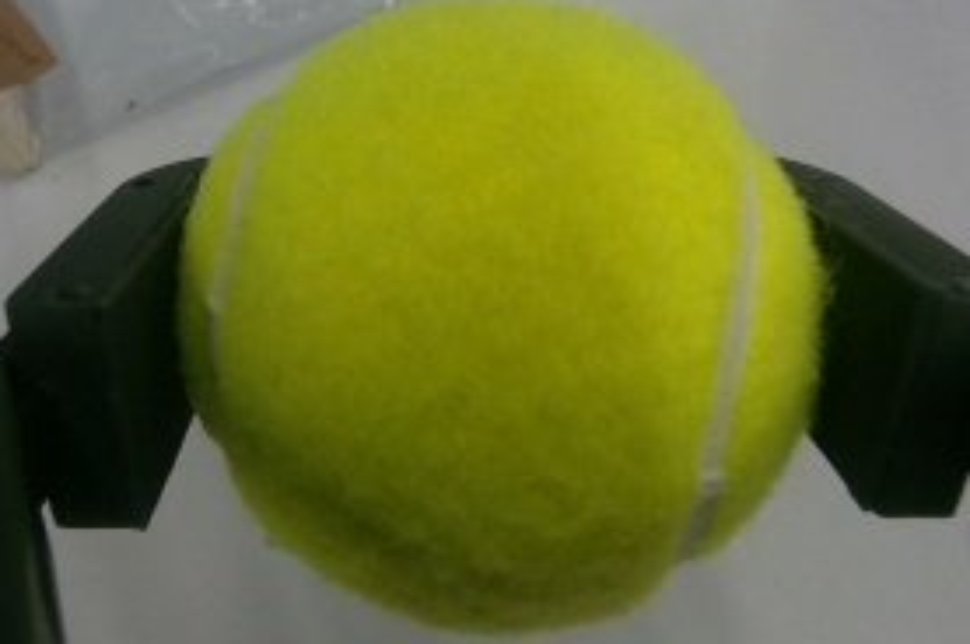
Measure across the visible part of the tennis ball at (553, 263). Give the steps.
Actual size ≈ 6.3 cm
Edges: (268, 531), (726, 102)
Size in the image = sqrt((726 - 268)^2 + (531 - 102)^2) = 628 px
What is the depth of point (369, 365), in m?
0.066
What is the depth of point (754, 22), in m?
0.174
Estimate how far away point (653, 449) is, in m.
0.065
